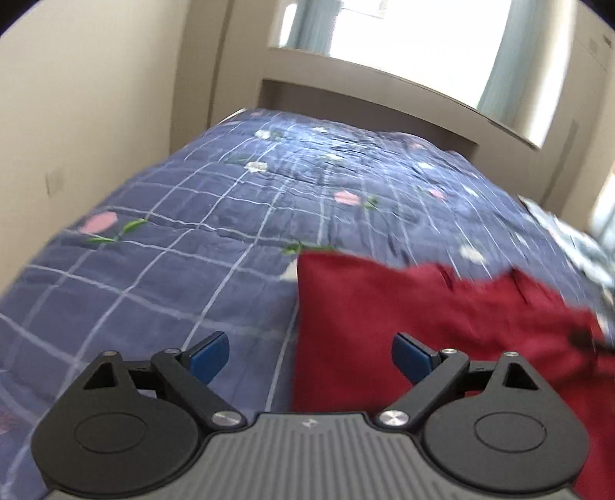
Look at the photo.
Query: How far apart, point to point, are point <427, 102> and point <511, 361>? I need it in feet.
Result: 5.5
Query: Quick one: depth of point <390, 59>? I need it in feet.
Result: 5.1
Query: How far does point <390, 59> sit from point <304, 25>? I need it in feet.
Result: 2.1
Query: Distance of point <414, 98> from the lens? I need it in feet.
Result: 4.3
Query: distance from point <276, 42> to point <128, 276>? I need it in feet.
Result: 5.7
